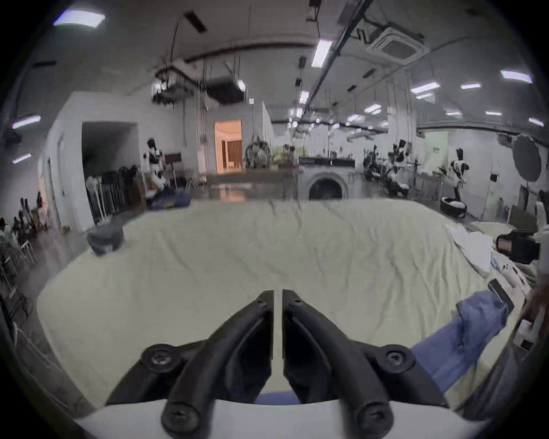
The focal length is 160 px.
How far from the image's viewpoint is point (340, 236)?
1.849ft

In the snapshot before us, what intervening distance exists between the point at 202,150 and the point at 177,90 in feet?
8.43

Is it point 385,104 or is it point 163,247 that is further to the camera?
point 385,104

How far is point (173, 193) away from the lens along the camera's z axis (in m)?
3.34

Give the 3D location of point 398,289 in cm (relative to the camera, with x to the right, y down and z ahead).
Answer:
(30.6, 17.3, 30.2)

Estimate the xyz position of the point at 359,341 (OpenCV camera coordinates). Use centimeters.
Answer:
(15.2, 21.7, 21.2)

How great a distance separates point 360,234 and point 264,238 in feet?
1.19

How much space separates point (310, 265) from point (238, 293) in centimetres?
20.4

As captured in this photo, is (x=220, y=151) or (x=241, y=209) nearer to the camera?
(x=241, y=209)

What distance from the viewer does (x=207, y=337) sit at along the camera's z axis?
0.23 metres

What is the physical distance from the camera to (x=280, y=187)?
5.207 feet

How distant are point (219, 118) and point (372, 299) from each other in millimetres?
7146

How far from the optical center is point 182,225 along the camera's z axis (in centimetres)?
65.6

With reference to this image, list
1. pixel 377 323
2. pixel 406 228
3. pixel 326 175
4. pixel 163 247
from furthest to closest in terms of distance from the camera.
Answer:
pixel 326 175
pixel 406 228
pixel 163 247
pixel 377 323

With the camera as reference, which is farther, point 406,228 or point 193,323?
point 406,228

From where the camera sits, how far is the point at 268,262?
0.44 m

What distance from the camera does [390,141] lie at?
200.86 inches

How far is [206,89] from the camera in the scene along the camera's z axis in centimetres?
385.5

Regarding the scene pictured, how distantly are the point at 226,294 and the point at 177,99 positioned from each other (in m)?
6.83

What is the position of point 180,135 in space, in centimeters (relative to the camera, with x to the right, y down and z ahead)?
(-359.6, -320.9, 500.4)

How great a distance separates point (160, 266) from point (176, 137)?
6.41 m

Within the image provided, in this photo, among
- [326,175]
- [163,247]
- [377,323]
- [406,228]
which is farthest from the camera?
[326,175]

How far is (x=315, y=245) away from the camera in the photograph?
51.2 centimetres
